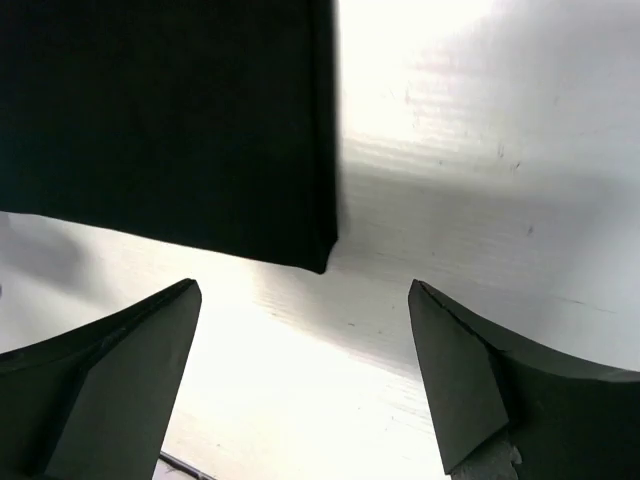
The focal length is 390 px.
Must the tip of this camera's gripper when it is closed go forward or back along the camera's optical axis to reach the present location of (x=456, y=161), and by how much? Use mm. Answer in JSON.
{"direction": "back", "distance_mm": 23}

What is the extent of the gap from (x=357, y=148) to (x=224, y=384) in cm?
19.8

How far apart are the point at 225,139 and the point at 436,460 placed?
0.20 meters

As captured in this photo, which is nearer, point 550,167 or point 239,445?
point 550,167

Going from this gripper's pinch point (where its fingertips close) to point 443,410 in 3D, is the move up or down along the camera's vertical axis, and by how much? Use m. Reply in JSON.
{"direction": "down", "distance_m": 0.030}

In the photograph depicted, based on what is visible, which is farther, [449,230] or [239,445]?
[239,445]

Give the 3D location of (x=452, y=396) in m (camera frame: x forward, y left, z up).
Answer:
(0.103, -0.035, -0.040)

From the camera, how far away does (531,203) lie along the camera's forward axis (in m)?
0.12

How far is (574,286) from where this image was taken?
0.430ft

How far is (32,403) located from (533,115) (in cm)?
13.4

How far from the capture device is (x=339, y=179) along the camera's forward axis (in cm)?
14.8

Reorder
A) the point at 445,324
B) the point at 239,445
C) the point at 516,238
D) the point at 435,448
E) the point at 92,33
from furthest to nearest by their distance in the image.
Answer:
the point at 239,445 → the point at 435,448 → the point at 92,33 → the point at 516,238 → the point at 445,324

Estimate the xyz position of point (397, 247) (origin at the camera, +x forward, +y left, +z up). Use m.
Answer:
(0.153, -0.030, -0.001)

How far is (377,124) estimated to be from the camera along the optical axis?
131 millimetres

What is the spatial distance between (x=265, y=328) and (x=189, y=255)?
0.06 m

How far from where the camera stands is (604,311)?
0.13 meters

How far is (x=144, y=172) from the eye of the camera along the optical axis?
19.0 cm

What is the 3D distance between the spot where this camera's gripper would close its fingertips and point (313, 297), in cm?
3.8

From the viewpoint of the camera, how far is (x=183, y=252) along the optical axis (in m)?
0.21

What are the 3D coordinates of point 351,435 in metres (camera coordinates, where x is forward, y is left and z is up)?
(0.232, -0.019, -0.113)

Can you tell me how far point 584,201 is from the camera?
0.383 feet

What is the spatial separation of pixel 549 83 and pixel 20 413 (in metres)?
0.14

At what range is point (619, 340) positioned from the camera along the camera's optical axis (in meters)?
0.13

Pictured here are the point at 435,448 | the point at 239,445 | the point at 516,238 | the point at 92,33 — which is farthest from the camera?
the point at 239,445

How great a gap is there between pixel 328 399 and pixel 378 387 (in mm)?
38

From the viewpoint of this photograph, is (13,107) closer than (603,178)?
No

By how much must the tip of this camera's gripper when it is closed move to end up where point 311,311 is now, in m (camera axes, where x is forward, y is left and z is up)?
(0.043, -0.002, -0.015)
